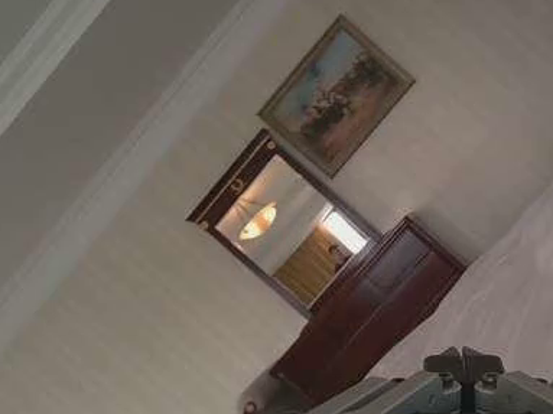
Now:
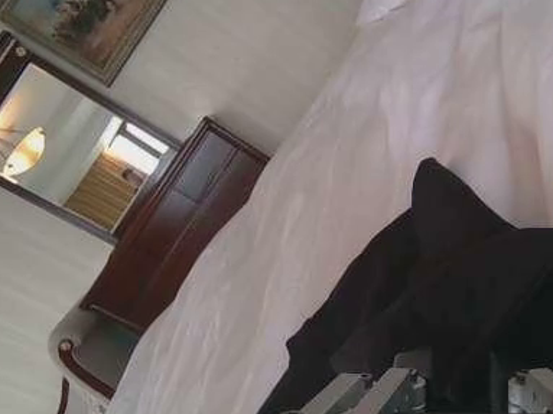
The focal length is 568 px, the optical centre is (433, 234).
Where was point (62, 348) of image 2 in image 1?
[247, 409]
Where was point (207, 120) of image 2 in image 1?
[407, 219]
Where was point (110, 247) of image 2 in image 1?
[304, 321]
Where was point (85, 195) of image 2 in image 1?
[294, 271]
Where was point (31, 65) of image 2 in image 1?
[276, 156]
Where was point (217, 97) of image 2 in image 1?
[419, 197]
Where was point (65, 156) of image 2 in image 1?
[286, 235]
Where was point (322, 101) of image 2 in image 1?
[516, 236]
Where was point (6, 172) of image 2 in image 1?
[241, 237]
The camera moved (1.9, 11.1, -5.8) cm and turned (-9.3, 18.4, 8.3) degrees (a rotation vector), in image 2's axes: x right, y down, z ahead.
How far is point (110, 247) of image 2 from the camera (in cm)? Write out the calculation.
Same point in image 1: (304, 321)
Lens distortion: small
Corrected for the turn = (304, 321) rotated by (9.3, -18.4, -8.3) degrees = (103, 267)
Shift in y = 267 - 247 = 20 px
Pixels from centre = 267 - 234 = 33 px
Depth = (focal length * move down - pixels from centre * move ahead) / shift = (568 * 11.1 - 33 * (-5.8)) / 20 = (6304.8 - (-191.4)) / 20 = 6496.2 / 20 = 324.8 cm
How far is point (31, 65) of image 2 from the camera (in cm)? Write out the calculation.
Same point in image 1: (276, 156)
Lens distortion: too large to triangulate
Estimated depth: about 295.8 cm
